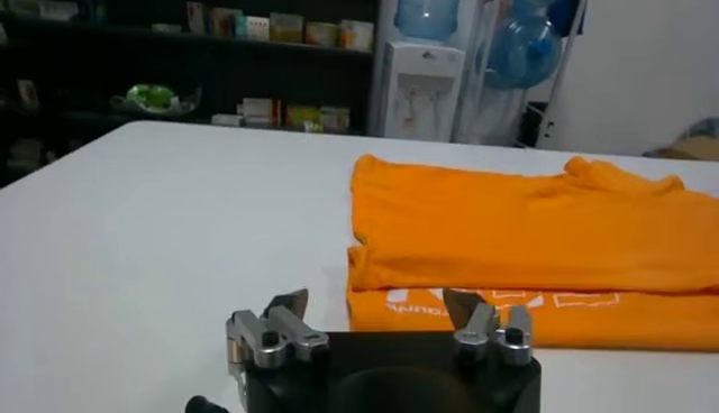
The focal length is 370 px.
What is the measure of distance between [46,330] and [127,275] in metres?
0.060

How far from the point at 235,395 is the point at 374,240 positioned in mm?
179

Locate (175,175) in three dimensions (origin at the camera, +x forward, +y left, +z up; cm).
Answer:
(43.9, 22.3, 4.1)

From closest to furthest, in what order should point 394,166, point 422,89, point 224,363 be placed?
1. point 224,363
2. point 394,166
3. point 422,89

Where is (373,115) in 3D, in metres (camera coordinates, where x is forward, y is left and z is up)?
(1.780, -0.051, 0.458)

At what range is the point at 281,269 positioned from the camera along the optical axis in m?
0.302

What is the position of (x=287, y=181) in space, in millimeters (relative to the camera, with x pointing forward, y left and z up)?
(453, 93, 35)

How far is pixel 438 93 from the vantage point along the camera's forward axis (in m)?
1.547

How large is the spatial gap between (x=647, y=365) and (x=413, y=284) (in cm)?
16.5

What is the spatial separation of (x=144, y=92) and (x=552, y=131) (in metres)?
2.046

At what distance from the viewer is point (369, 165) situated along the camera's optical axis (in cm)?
49.4

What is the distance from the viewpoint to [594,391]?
8.84 inches

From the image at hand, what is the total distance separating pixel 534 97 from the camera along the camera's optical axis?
1.920 metres

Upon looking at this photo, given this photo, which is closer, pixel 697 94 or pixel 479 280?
pixel 479 280

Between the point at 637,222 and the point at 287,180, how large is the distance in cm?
42.0

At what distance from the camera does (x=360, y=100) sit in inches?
73.73

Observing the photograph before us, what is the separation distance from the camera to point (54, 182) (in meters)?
0.397

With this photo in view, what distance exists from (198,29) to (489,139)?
1555 mm

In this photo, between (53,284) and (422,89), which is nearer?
(53,284)

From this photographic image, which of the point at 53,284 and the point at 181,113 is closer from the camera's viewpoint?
the point at 53,284

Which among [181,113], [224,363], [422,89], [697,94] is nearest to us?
[224,363]

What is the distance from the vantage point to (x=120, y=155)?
0.476 m

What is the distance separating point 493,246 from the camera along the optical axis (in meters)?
0.357
